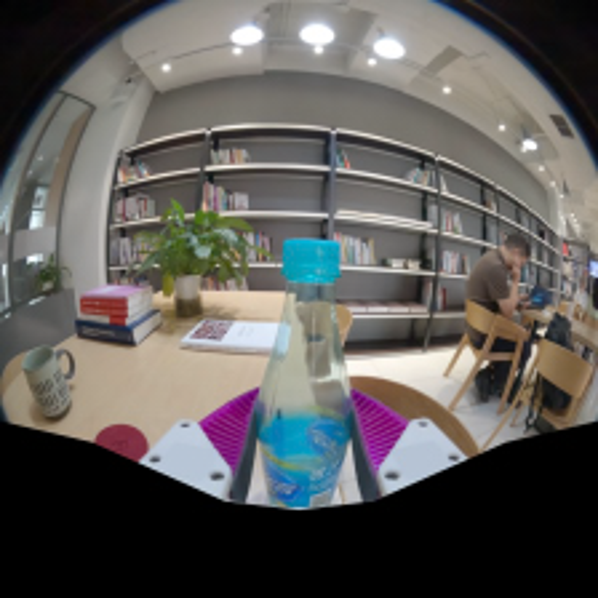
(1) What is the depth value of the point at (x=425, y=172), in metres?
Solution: 1.85 m
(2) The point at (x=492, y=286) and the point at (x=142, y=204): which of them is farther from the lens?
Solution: The point at (x=142, y=204)
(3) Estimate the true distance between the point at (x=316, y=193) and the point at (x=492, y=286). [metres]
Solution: 1.67 m
